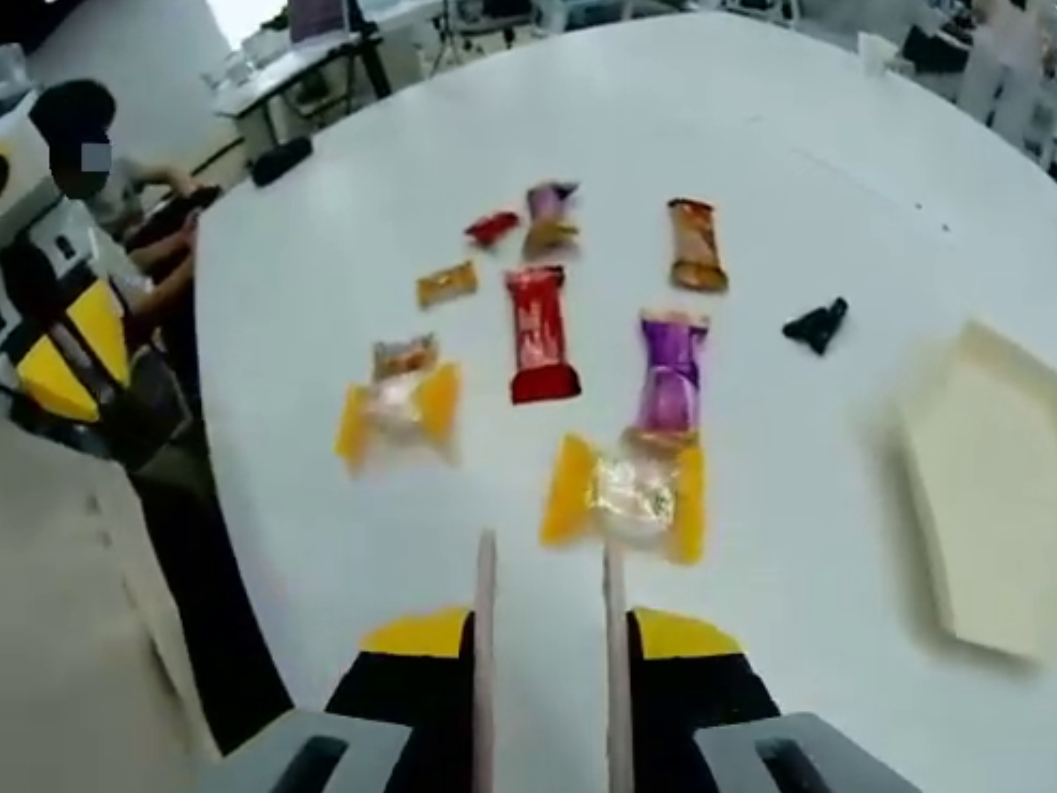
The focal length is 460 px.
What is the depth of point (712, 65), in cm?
49.2
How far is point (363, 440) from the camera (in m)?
0.241
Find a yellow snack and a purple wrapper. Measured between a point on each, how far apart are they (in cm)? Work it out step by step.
Yellow snack: at (633, 494), depth ≈ 18.9 cm
Purple wrapper: at (676, 341), depth ≈ 23.1 cm
Difference in the image plane ≈ 7.7 cm
Depth difference = 23.1 - 18.9 = 4.2 cm
Distance = √(difference in the image plane² + depth difference²) = √(7.7² + 4.2²) = 8.8 cm
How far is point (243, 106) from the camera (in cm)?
50.1
